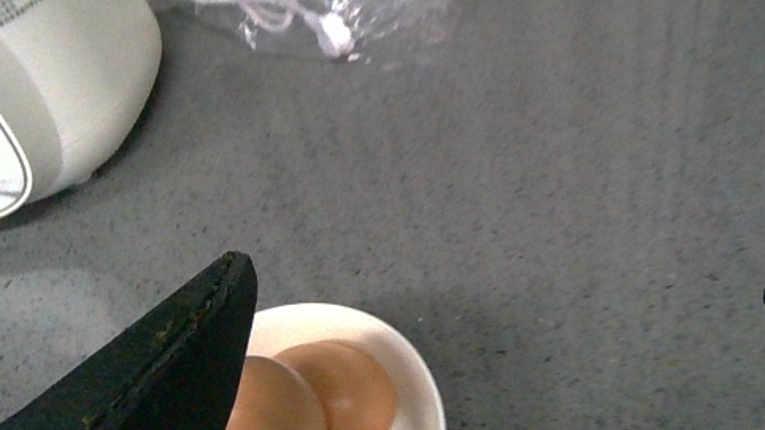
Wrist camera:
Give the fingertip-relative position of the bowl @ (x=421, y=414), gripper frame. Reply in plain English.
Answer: 1 in to the left, 5 in down and 3 in forward in the gripper frame.
